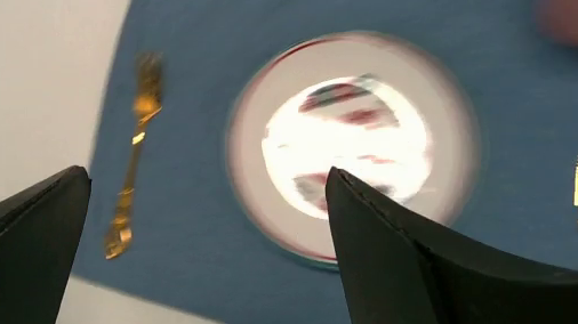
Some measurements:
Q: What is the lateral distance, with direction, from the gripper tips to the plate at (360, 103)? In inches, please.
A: 4.8in right.
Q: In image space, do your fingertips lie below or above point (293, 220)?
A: Above.
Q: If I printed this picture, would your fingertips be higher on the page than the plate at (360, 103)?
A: No.
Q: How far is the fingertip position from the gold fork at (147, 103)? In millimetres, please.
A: 312mm.
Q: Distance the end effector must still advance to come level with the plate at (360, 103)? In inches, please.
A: 7.2in.
